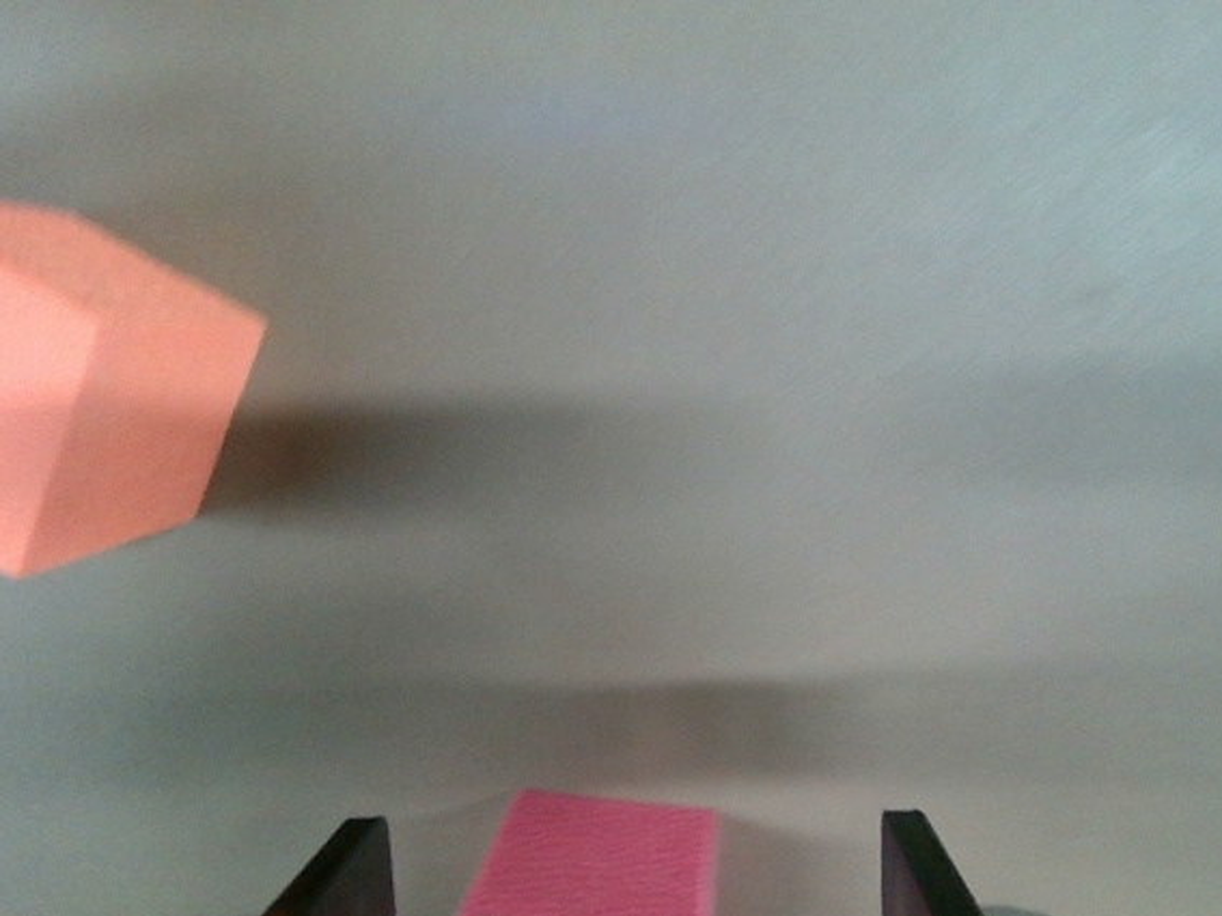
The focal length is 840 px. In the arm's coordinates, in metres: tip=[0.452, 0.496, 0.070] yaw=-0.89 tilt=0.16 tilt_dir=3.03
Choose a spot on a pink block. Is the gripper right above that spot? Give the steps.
Pink block: pixel (587, 912)
Going straight down, the gripper lands at: (683, 674)
Error right in the picture: about -0.019 m
Error up in the picture: about -0.040 m
Picture right, in the arm's axes = (cos(yaw), sin(yaw)) = (cos(-0.89), sin(-0.89)) = (0.629, -0.777)
Picture up, in the arm's axes = (-sin(yaw), cos(yaw)) = (0.777, 0.629)
Move = error right * picture right + error up * picture up = -0.019 * (0.629, -0.777) + (-0.040) * (0.777, 0.629) = (-0.043, -0.010) m
New position = tip + move = (0.452, 0.496) + (-0.043, -0.010) = (0.409, 0.486) m
Distance to move = sqrt((-0.043)^2 + (-0.010)^2) = 0.044 m
Lined up (within 0.02 m)? 0.044 >= 0.02, so no
